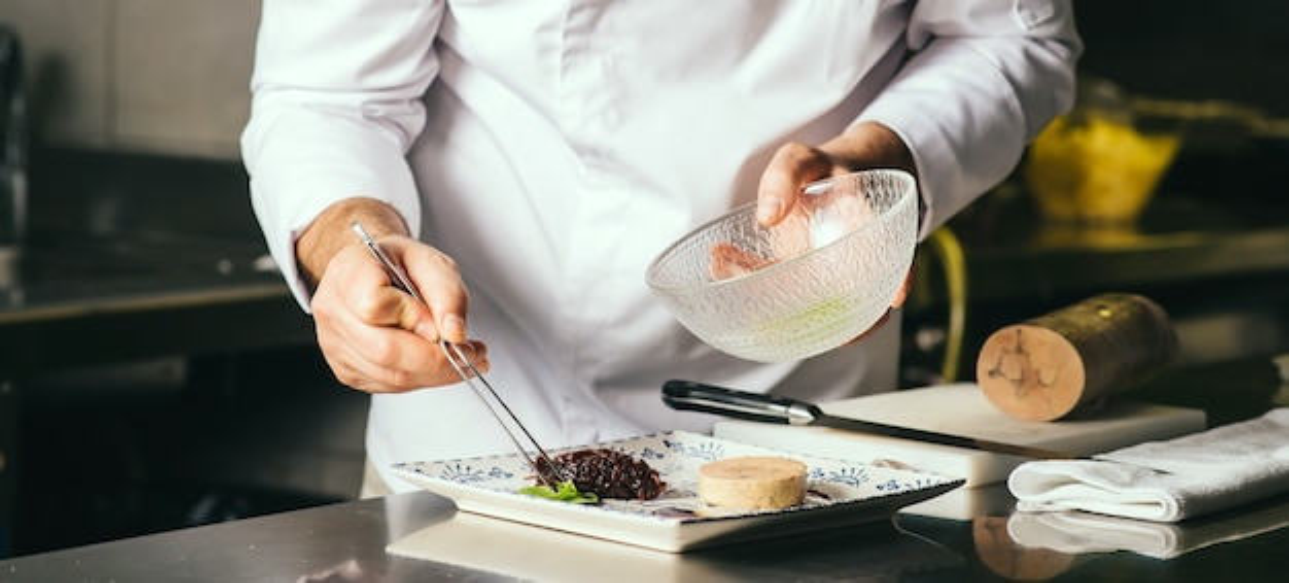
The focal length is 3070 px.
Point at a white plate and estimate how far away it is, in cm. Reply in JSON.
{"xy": [682, 493], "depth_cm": 197.3}
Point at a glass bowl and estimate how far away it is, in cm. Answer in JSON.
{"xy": [793, 268], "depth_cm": 190.6}
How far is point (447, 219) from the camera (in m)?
2.402
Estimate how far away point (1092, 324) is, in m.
2.251
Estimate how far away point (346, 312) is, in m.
1.921
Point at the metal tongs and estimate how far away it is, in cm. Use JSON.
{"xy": [472, 375], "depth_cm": 195.3}
